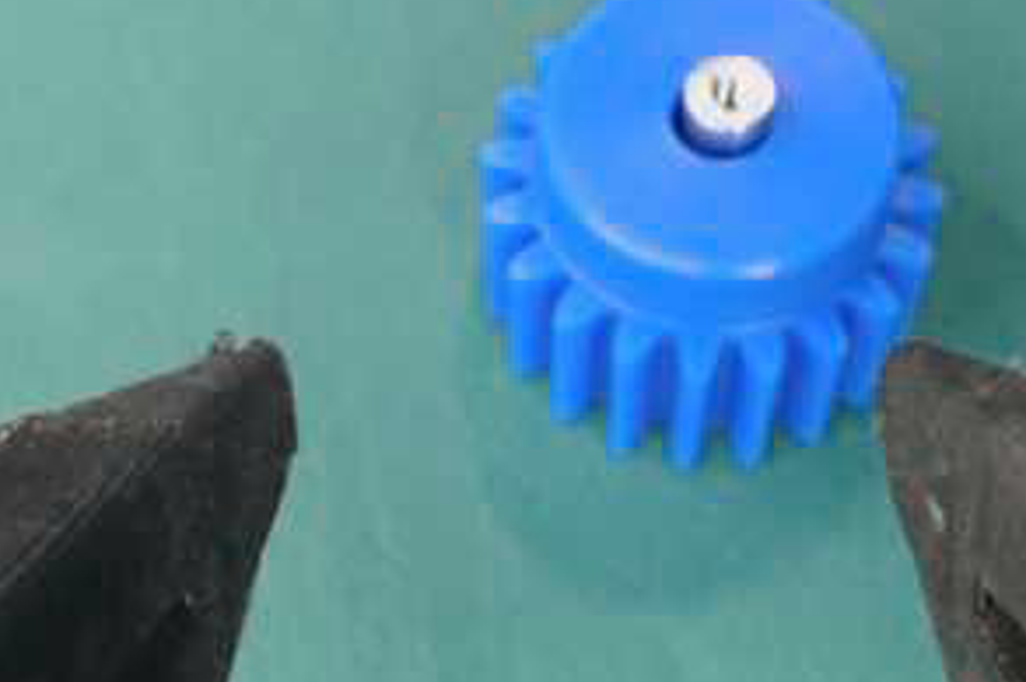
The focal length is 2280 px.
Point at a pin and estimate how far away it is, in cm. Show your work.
Pixel: (730, 92)
Edge pixels: (681, 104), (775, 104)
Apparent size = 775 − 681 = 94 px
Physical size ≈ 1.2 cm
Depth = focal length × physical size ÷ apparent size = 2280 × 1.2 ÷ 94 = 29.1 cm
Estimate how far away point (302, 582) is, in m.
0.317
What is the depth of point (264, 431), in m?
0.153
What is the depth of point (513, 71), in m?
0.360
